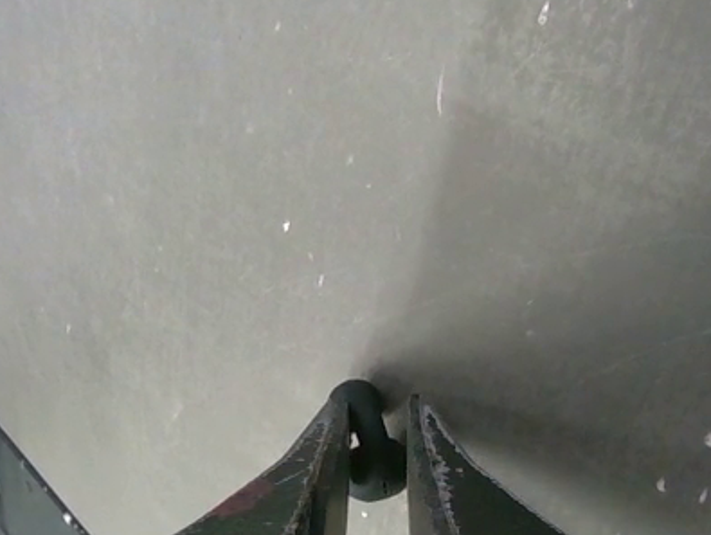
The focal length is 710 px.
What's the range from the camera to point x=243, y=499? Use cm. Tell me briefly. Looking through the camera, point x=243, y=499 is about 9cm away.
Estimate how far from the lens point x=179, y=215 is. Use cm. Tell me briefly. In this image, the depth of point x=179, y=215 is roughly 20cm.
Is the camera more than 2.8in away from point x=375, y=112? yep
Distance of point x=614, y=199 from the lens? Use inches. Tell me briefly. Measured from the camera, point x=614, y=199 is 4in away.
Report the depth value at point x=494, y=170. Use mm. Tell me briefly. The depth of point x=494, y=170 is 125mm.
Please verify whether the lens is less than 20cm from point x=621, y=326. yep
